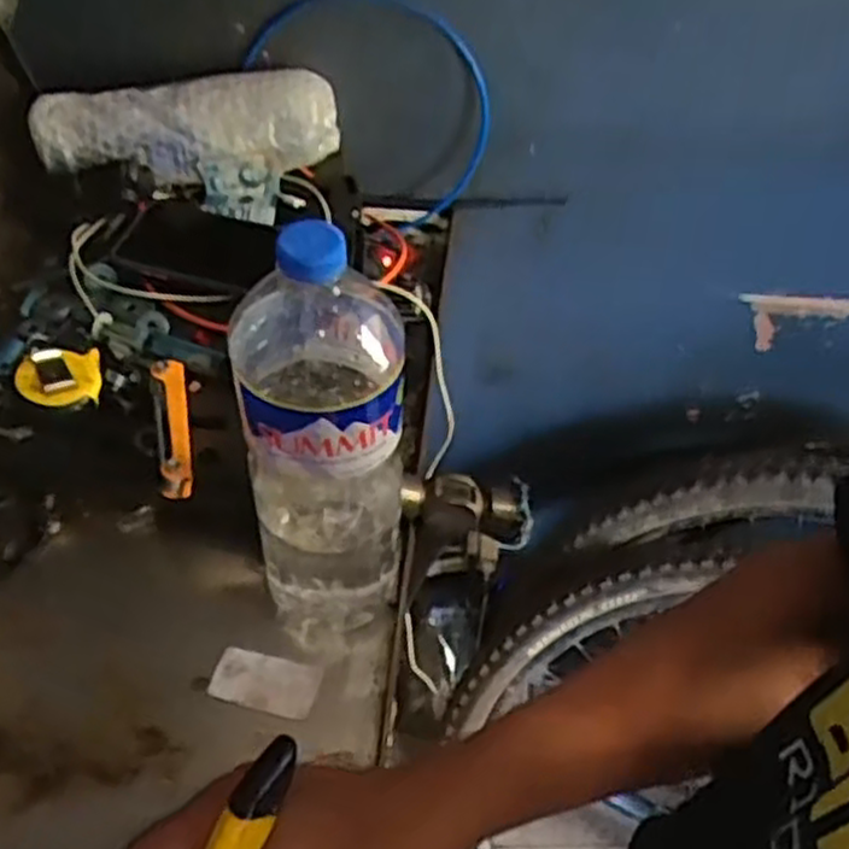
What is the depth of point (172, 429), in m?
0.63
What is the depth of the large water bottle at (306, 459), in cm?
52.9
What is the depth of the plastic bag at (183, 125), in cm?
77.8
